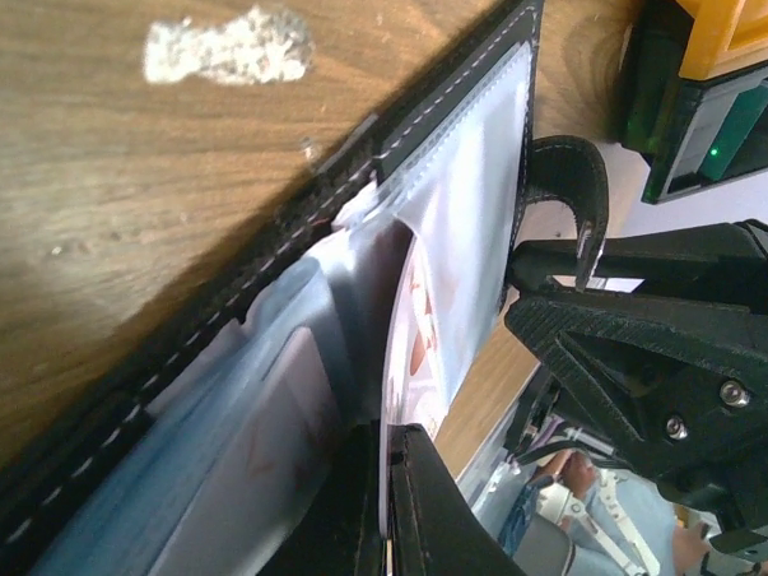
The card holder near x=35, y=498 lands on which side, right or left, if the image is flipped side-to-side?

right

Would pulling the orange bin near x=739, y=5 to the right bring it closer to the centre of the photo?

no

